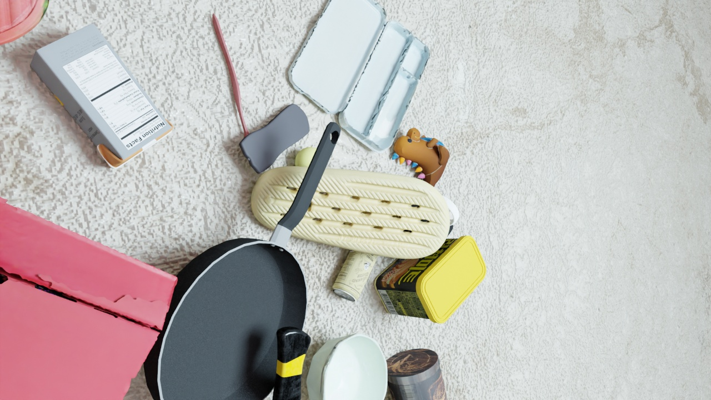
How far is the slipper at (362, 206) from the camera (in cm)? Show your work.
Edge pixels: (251, 192), (450, 226)
Physical size across the view ≈ 26.3 cm
Size in the image = √((450 − 251)² + (226 − 192)²) = 202 px
Focal length ≈ 510 px
Depth = focal length × physical size / size in the image = 510 × 26.3 / 202 = 66.4 cm
